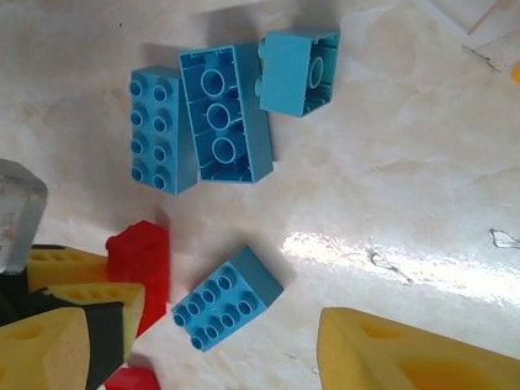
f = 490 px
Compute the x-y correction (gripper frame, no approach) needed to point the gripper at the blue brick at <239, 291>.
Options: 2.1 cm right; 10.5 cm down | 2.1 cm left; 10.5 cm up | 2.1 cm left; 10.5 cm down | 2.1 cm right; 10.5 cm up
2.1 cm right; 10.5 cm down

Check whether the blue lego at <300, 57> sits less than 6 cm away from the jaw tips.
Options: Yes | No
No

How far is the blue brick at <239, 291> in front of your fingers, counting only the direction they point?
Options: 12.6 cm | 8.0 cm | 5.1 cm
12.6 cm

